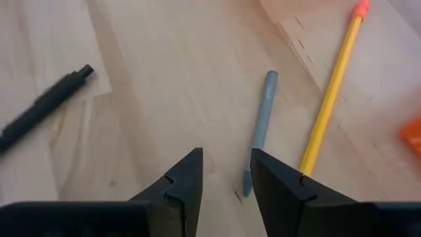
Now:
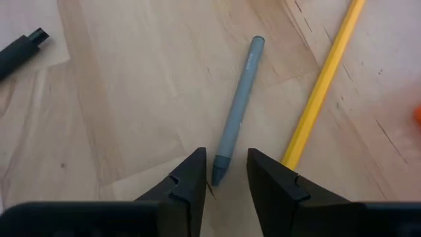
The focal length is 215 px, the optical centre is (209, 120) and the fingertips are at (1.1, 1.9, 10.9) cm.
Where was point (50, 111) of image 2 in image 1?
[97, 135]
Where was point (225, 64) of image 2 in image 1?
[245, 94]
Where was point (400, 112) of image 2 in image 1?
[388, 131]
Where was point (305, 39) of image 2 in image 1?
[309, 72]
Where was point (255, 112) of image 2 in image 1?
[273, 133]
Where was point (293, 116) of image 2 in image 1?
[303, 135]
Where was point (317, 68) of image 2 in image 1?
[320, 95]
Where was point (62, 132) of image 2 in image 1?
[109, 154]
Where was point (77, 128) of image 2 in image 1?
[122, 150]
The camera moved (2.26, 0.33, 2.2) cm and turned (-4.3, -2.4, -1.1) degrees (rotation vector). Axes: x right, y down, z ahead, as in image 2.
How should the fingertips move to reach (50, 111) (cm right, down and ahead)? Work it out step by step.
In image 1: (97, 135)
Lens distortion: small
With the camera's turn undone = (97, 135) rotated by (4.3, 2.4, 1.1) degrees = (108, 117)
Parallax in x = 108 - 50 = 58 px
Pixels from centre = 108 - 209 = -101 px
Depth = (focal length * move right - pixels from centre * move ahead) / parallax = (215 * 2.26 - (-101) * 2.2) / 58 = (485.9 - (-222.2)) / 58 = 708.1 / 58 = 12.2 cm
Right of the camera = (x - centre x) * depth / focal length = (50 - 209) * 12.2 / 215 = -9.0 cm
Down from the camera = (y - centre y) * depth / focal length = (111 - 120) * 12.2 / 215 = -0.5 cm
From the fingertips = (right, down, depth) - fingertips = (-9.0, -0.5, 12.2) - (1.1, 1.9, 10.9) = (-10.1, -2.4, 1.3) cm
Is that point where the fingertips would close? no
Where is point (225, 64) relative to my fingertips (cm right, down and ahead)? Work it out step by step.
In image 1: (245, 94)
Lens distortion: small
With the camera's turn undone = (245, 94) rotated by (4.3, 2.4, 1.1) degrees = (255, 78)
Parallax in x = 255 - 225 = 30 px
Pixels from centre = 255 - 209 = 46 px
Depth = (focal length * move right - pixels from centre * move ahead) / parallax = (215 * 2.26 - 46 * 2.2) / 30 = (485.9 - 101.2) / 30 = 384.7 / 30 = 12.8 cm
Right of the camera = (x - centre x) * depth / focal length = (225 - 209) * 12.8 / 215 = 1.0 cm
Down from the camera = (y - centre y) * depth / focal length = (64 - 120) * 12.8 / 215 = -3.3 cm
From the fingertips = (right, down, depth) - fingertips = (1.0, -3.3, 12.8) - (1.1, 1.9, 10.9) = (-0.1, -5.2, 1.9) cm
Is that point where the fingertips would close? no
